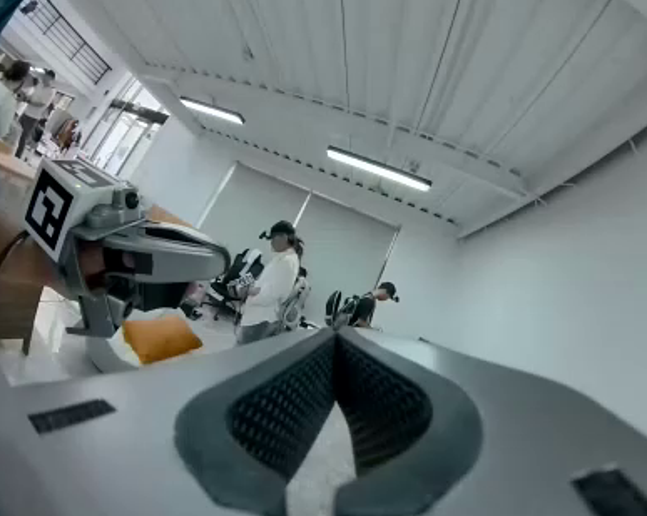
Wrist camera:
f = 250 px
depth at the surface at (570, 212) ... 1.40 m
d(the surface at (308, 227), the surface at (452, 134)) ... 2.85 m
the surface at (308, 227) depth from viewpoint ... 4.30 m
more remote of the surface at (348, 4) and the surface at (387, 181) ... the surface at (387, 181)
